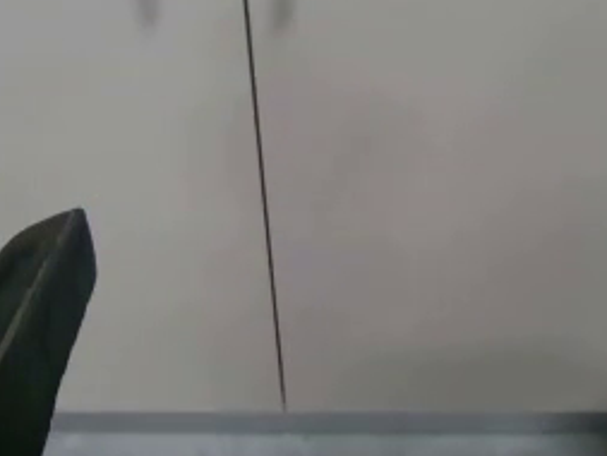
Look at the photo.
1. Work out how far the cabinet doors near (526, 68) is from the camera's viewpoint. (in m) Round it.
0.51 m.
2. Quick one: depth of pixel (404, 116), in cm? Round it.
53 cm.
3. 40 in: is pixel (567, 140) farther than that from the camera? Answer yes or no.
No.
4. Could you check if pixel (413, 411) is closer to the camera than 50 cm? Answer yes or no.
No.
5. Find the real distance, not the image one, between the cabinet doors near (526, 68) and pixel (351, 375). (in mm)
339 mm.
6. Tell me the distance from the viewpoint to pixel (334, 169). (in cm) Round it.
56 cm.
